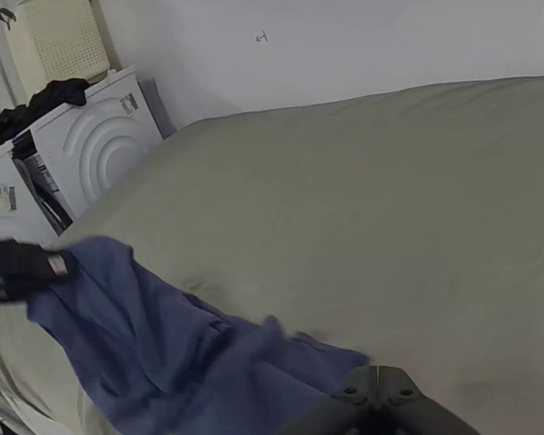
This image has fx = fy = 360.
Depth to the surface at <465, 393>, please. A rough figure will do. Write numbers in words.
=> Twenty-seven centimetres.
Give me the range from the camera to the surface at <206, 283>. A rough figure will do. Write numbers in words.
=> Fifty-seven centimetres.
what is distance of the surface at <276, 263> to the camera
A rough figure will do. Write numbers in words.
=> Fifty-four centimetres.
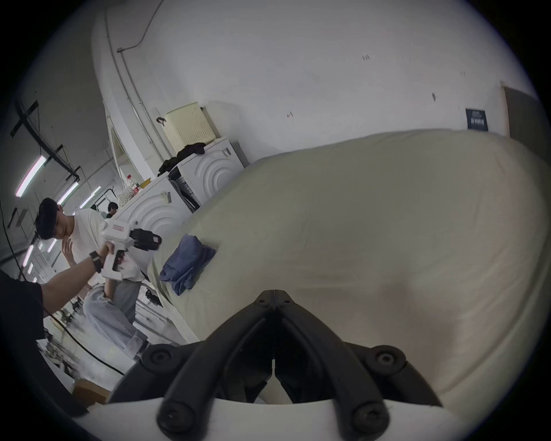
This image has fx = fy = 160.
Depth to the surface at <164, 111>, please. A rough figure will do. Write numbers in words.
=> One hundred forty-five centimetres.
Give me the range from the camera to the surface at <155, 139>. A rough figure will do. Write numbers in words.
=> One hundred forty-five centimetres.
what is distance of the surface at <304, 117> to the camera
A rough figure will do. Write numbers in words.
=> Ninety-eight centimetres.
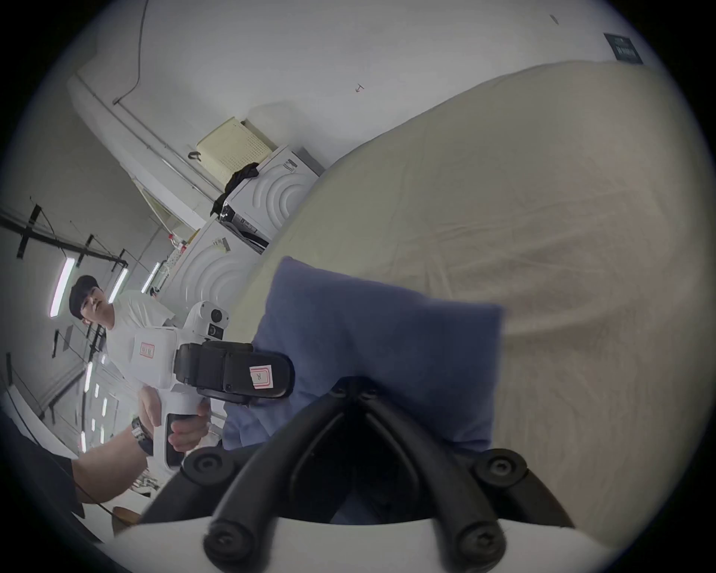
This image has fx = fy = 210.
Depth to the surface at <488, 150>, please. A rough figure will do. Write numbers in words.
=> Nineteen centimetres.
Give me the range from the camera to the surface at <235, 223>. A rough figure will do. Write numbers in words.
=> One hundred two centimetres.
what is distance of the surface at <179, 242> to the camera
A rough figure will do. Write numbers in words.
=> Eighty-nine centimetres.
